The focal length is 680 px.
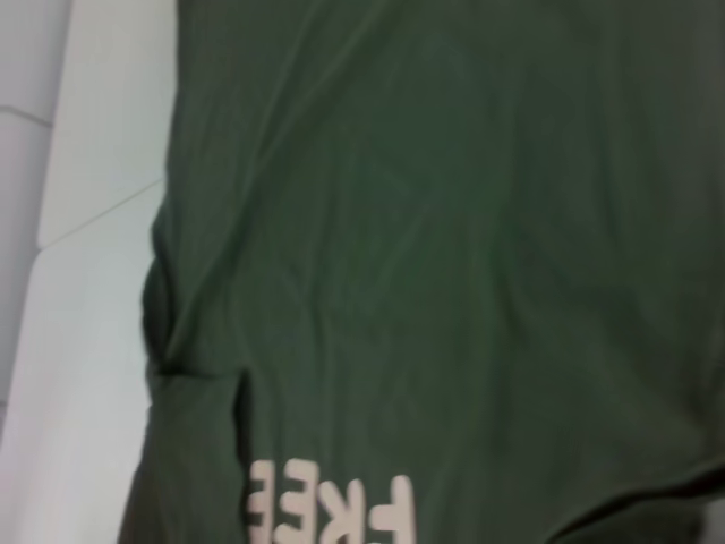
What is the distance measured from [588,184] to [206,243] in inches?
13.49

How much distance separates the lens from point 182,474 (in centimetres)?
51.4

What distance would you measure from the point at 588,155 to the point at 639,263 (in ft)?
0.206

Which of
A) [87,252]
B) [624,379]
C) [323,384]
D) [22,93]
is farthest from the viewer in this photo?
[22,93]

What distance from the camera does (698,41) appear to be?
1.009 feet

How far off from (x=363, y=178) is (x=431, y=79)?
0.247ft

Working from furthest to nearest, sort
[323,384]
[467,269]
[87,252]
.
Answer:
1. [87,252]
2. [323,384]
3. [467,269]

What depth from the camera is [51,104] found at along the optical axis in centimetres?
103.8

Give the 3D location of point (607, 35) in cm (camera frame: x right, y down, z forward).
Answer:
(11.8, -11.9, 34.3)

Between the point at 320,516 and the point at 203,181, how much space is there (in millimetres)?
317

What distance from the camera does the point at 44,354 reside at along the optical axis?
2.705 feet

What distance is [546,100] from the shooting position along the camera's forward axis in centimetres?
35.8

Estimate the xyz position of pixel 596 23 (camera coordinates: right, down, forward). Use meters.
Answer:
(0.115, -0.127, 0.350)

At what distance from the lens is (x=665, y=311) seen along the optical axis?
0.288 meters

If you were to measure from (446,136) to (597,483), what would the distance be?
0.692 ft

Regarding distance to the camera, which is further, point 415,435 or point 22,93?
point 22,93

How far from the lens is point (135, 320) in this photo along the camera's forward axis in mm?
663

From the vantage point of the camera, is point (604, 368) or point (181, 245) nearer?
point (604, 368)

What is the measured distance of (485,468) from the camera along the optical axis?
0.330 m

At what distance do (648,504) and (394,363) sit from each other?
0.519 ft

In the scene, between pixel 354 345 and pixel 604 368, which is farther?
pixel 354 345

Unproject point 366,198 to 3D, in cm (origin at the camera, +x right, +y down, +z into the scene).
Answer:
(-0.1, -4.9, 44.3)

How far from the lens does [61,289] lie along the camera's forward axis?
0.830 metres
